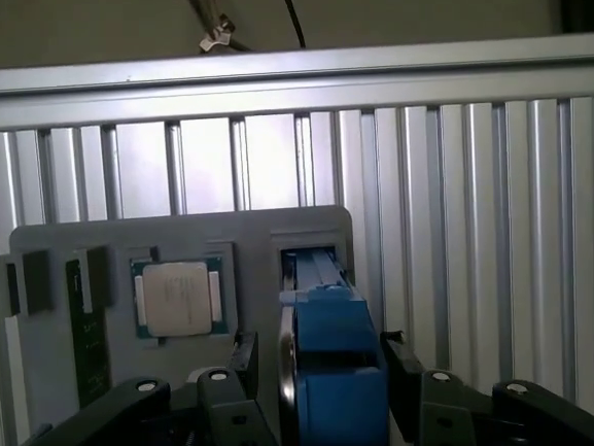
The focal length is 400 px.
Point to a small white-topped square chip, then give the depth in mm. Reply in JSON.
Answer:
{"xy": [180, 298], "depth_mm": 226}

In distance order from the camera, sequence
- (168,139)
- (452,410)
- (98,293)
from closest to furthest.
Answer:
1. (452,410)
2. (98,293)
3. (168,139)

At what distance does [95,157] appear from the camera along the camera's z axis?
243 mm

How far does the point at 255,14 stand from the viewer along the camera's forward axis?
859 millimetres

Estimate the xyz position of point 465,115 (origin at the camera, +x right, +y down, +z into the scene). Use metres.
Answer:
(0.103, -0.066, 0.247)

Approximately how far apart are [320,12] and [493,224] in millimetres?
787

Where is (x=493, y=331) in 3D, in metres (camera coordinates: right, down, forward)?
(0.123, 0.068, 0.253)

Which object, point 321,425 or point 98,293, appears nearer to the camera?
point 321,425

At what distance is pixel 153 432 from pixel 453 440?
2.45 inches

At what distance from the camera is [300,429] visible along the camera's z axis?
0.086m

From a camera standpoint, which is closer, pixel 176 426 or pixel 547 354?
pixel 176 426

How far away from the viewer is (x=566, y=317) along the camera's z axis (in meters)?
0.255

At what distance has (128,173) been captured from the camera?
0.244 meters

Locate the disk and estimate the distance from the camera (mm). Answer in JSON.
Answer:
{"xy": [334, 333], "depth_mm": 89}

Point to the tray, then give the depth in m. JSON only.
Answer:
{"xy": [255, 229], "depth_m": 0.238}

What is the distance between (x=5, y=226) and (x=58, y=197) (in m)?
0.038

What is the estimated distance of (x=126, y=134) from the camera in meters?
0.242

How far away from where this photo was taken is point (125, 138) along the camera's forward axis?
242 millimetres

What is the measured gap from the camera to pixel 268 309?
24.1 centimetres

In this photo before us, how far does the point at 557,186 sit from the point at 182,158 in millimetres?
232
